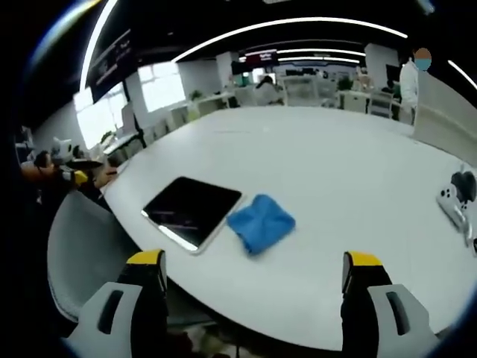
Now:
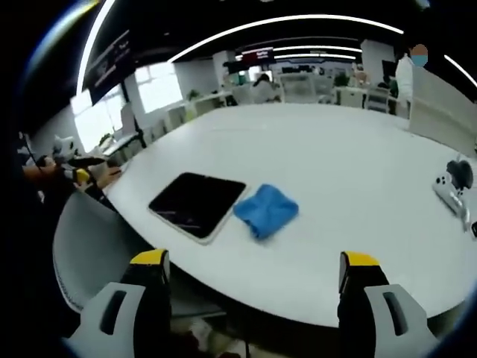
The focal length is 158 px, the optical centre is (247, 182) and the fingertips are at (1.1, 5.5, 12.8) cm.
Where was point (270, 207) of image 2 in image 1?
[266, 220]
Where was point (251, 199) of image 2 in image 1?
[246, 209]
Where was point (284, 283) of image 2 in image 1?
[275, 301]
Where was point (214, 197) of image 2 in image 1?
[209, 204]
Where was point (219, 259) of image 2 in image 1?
[210, 271]
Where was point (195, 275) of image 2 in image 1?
[185, 286]
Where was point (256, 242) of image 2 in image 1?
[248, 257]
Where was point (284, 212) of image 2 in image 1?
[279, 225]
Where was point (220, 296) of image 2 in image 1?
[210, 310]
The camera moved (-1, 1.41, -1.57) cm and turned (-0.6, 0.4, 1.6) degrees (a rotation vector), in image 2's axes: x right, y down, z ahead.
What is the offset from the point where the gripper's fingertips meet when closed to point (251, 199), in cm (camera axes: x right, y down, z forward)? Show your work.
Match in image 1: (246, 209)
Lens distortion: small
With the camera's turn undone = (246, 209) rotated by (0.6, -0.4, -1.6) degrees = (246, 207)
Parallax in y = 207 - 199 = 8 px, too small to triangulate
Depth by eye ≈ 30.4 cm
Right of the camera = (x - centre x) * depth / focal length = (251 - 247) * 30.4 / 158 = 0.8 cm
Down from the camera = (y - centre y) * depth / focal length = (199 - 182) * 30.4 / 158 = 3.3 cm
From the fingertips = (right, down, depth) - fingertips = (0.8, 3.3, 30.4) - (1.1, 5.5, 12.8) = (-0.3, -2.2, 17.6) cm
Between the fingers? no
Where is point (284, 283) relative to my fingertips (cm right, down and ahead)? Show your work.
Match in image 1: (275, 301)
Lens distortion: too large to triangulate
Depth by eye ≈ 17.4 cm
Right of the camera ≈ 4.9 cm
Down from the camera ≈ 13.4 cm
From the fingertips = (right, down, depth) - fingertips = (4.9, 13.4, 17.4) - (1.1, 5.5, 12.8) = (3.8, 7.9, 4.6) cm
Between the fingers? no
